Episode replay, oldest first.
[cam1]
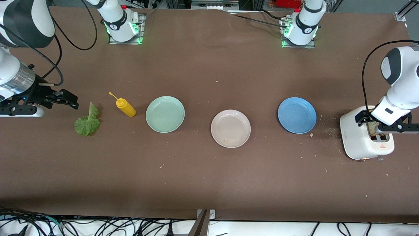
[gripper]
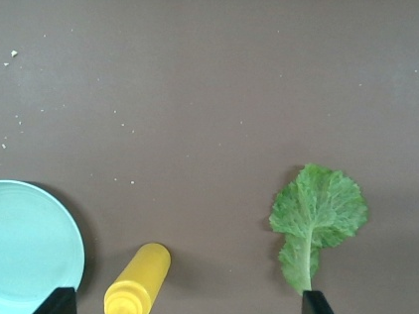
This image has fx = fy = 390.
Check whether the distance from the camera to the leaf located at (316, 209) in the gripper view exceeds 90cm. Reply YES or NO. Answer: NO.
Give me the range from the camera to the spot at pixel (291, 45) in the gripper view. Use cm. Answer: ~48.9cm.
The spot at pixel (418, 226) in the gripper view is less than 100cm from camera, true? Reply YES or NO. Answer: YES.
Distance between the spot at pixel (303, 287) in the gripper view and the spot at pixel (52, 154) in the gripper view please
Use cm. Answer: ~36.9cm.
